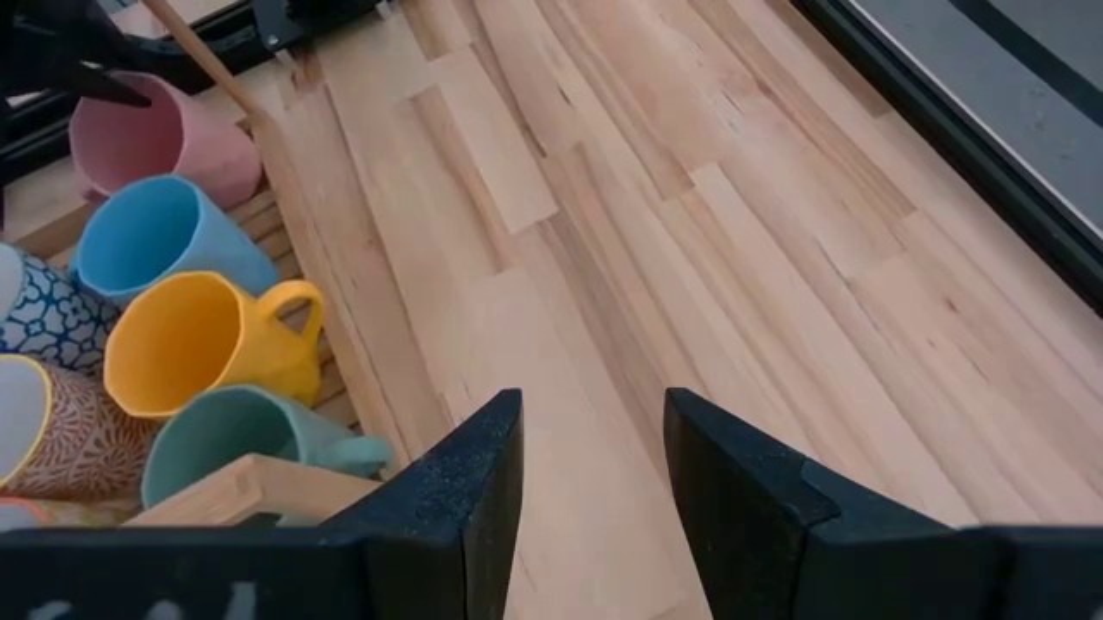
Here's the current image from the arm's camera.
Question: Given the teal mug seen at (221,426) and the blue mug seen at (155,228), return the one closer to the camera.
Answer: teal mug

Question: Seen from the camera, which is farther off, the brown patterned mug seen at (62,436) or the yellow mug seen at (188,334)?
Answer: yellow mug

